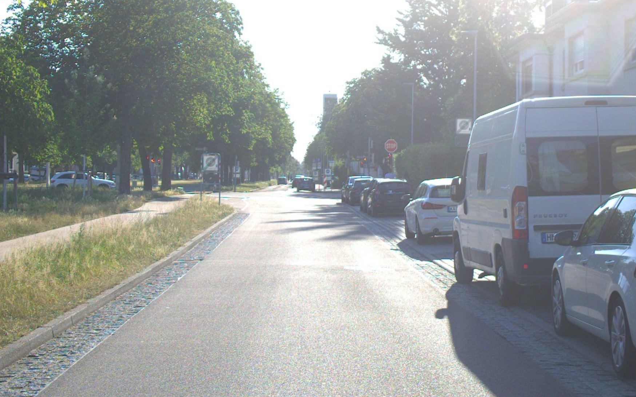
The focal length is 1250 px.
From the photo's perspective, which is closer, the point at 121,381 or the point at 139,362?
the point at 121,381

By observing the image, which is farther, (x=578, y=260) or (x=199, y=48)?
(x=199, y=48)

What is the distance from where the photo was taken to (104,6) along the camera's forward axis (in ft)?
181

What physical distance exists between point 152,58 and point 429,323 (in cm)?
4265

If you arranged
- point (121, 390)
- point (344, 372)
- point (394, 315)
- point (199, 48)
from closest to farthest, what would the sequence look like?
point (121, 390), point (344, 372), point (394, 315), point (199, 48)

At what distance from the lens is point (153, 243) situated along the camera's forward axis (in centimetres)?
2276

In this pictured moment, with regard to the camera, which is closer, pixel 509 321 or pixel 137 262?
pixel 509 321

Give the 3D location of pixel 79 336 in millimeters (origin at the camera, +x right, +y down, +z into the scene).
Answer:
(-2246, 1299, 11788)

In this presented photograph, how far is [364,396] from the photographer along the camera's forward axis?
27.1 feet

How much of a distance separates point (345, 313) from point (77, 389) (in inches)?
211

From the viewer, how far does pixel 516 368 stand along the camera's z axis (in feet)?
32.4

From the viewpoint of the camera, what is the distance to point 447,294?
16.3 m

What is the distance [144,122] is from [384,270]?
128 ft

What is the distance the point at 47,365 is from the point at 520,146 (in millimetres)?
6675

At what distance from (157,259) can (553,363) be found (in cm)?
1166

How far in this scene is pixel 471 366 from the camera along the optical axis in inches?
385

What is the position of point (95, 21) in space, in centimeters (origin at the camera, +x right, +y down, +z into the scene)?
(-1012, -800, 5666)

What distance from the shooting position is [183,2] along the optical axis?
181ft

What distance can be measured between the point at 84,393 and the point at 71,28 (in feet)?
165

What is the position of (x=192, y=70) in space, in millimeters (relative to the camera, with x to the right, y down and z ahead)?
(-5759, -5816, 57030)

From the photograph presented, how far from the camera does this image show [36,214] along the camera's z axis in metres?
32.2

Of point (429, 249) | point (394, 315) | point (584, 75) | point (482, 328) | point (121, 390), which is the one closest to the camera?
point (121, 390)

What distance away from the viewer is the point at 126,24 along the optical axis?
53.9 m
